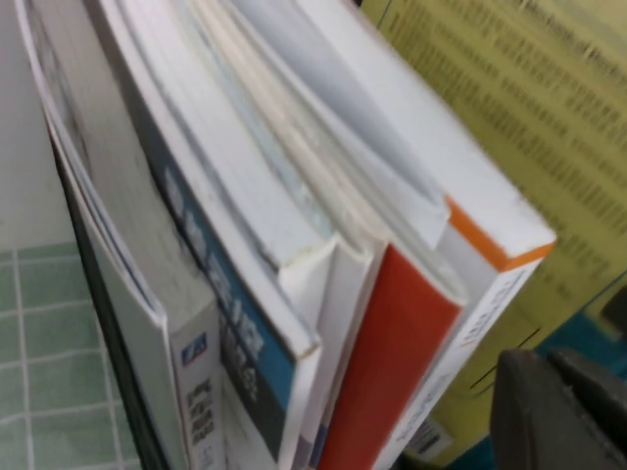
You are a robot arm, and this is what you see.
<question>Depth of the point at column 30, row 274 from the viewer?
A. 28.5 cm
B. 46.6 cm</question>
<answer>B</answer>
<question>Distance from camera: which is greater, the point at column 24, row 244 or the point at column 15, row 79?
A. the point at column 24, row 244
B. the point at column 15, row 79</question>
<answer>A</answer>
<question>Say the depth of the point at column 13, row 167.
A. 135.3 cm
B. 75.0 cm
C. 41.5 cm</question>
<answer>C</answer>
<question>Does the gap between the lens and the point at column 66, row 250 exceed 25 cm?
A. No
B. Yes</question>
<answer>B</answer>
